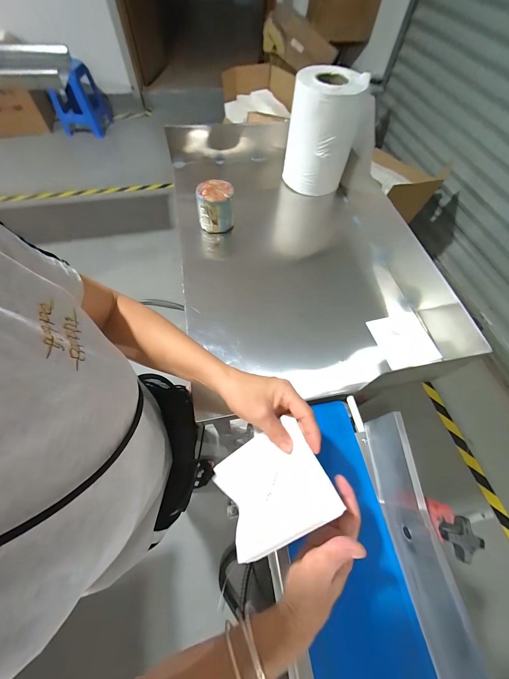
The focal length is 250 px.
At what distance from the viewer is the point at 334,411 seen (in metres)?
0.485

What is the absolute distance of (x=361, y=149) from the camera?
2.177 feet

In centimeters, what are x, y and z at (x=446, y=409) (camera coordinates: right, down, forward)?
(105.0, 38.1, 139.3)

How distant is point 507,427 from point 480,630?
0.851 metres

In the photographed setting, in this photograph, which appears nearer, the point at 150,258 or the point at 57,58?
the point at 57,58

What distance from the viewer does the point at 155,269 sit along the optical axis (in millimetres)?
1599

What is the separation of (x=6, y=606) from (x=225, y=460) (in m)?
0.216

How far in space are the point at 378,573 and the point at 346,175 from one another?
2.988ft

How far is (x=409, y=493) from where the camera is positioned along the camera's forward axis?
35.8 centimetres

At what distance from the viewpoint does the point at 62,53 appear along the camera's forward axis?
982mm

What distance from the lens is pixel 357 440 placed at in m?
0.448

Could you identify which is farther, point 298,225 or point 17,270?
point 298,225

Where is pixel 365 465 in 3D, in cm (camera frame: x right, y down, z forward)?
(18.8, 21.4, 43.2)

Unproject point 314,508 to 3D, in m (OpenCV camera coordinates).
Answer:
(0.063, 0.177, 0.268)

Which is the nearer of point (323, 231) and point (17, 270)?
point (17, 270)

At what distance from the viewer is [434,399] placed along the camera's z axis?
1.405 meters

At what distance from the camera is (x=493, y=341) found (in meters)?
1.302

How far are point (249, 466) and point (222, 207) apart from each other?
21.43 inches

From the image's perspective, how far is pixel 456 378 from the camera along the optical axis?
55.55 inches

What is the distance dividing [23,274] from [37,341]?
5.7 cm

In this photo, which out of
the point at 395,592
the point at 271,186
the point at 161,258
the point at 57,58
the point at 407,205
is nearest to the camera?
the point at 395,592

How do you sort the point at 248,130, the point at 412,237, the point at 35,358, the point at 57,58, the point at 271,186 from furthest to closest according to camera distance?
1. the point at 57,58
2. the point at 271,186
3. the point at 248,130
4. the point at 412,237
5. the point at 35,358

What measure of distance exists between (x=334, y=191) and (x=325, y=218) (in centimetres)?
8.3
